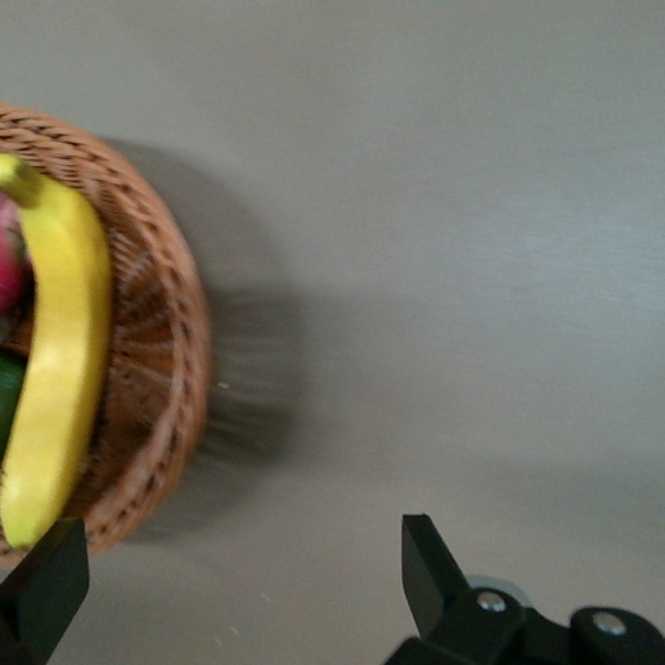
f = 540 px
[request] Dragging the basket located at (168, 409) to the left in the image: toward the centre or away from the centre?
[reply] away from the centre
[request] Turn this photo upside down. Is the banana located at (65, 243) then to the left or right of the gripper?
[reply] right
